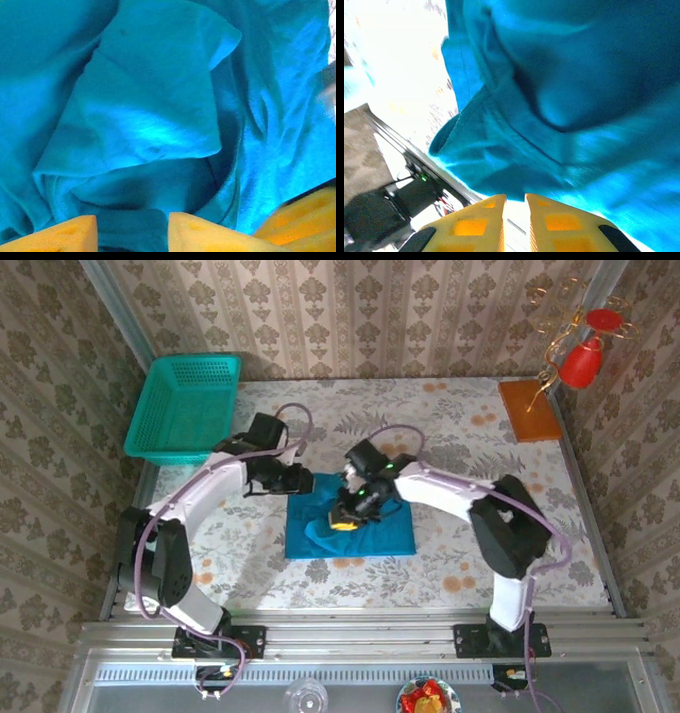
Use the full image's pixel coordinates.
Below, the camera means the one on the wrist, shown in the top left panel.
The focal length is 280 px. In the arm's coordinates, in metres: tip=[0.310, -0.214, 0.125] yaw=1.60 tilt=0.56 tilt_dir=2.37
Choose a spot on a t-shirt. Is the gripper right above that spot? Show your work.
T-shirt: at (147, 95)
Going straight down, the gripper lands at: (79, 177)
Gap right in the image ≈ 0.032 m
Gap up in the image ≈ 0.046 m
Image right, in the arm's axes = (cos(yaw), sin(yaw)) = (cos(1.60), sin(1.60)) = (-0.029, 1.000)
Image up, in the arm's axes = (-sin(yaw), cos(yaw)) = (-1.000, -0.029)
Move = gap right * image right + gap up * image up = 0.032 * (-0.029, 1.000) + 0.046 * (-1.000, -0.029) = (-0.047, 0.031) m
New position = tip + move = (0.310, -0.214) + (-0.047, 0.031) = (0.263, -0.183) m
Distance to move = sqrt((-0.047)^2 + 0.031^2) = 0.056 m
Lined up (within 0.02 m)? 0.056 >= 0.02, so no
